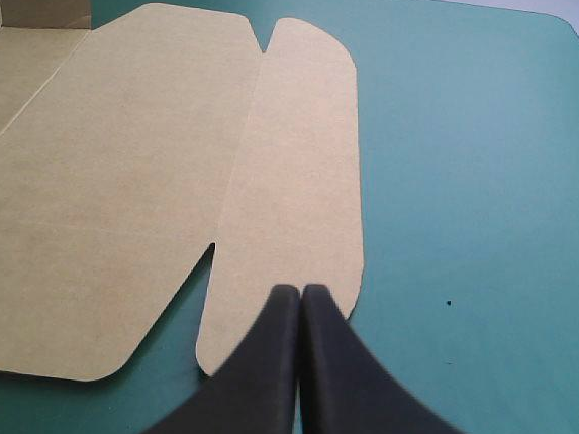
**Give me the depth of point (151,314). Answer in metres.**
0.30 m

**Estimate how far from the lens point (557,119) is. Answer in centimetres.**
50 cm

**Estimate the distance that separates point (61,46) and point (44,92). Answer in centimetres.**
8 cm

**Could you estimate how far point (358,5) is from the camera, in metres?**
0.66 m

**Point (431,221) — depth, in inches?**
15 in

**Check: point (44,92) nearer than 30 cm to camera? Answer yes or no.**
no

